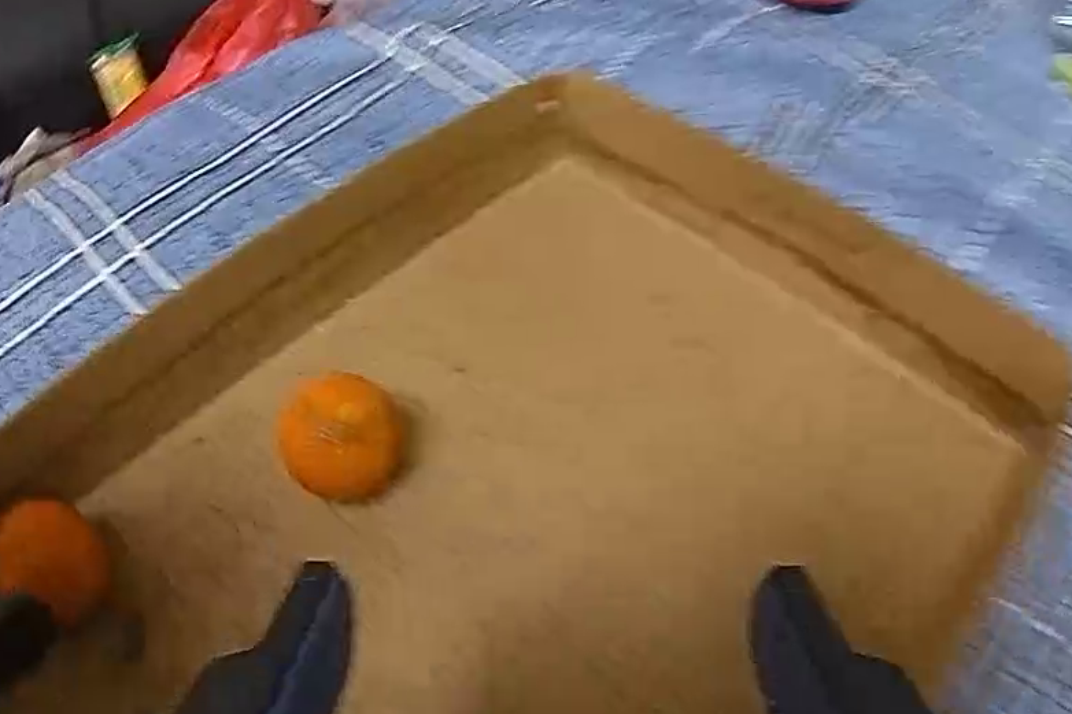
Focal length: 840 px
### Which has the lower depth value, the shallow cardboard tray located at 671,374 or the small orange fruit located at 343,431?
small orange fruit

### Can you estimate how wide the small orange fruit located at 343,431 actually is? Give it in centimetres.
3.3

